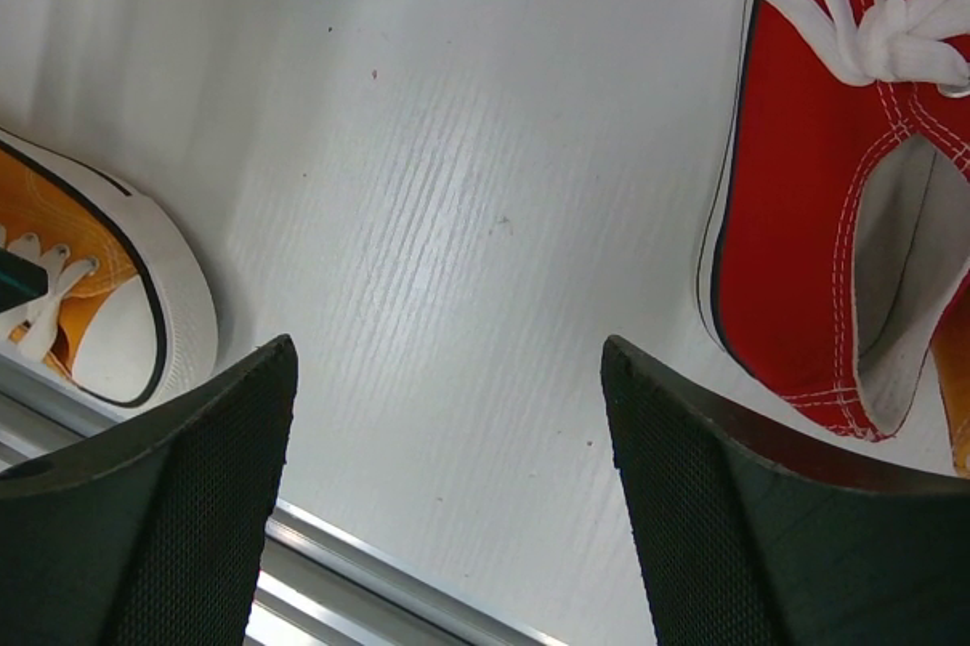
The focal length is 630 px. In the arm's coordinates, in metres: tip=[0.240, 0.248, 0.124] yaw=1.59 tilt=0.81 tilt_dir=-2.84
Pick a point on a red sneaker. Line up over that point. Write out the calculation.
Red sneaker: at (802, 196)
Going straight down, the gripper lands at: (527, 287)
Offset right in the image ≈ 0.091 m
Offset up in the image ≈ 0.036 m
Image right, in the arm's axes = (cos(yaw), sin(yaw)) = (cos(1.59), sin(1.59)) = (-0.019, 1.000)
Image up, in the arm's axes = (-sin(yaw), cos(yaw)) = (-1.000, -0.019)
Move = offset right × image right + offset up × image up = 0.091 × (-0.019, 1.000) + 0.036 × (-1.000, -0.019) = (-0.038, 0.090) m
New position = tip + move = (0.240, 0.248) + (-0.038, 0.090) = (0.202, 0.338) m
Length of the move = √((-0.038)² + 0.090²) = 0.098 m
Already lined up (within 0.02 m)? 0.098 ≥ 0.02, so no
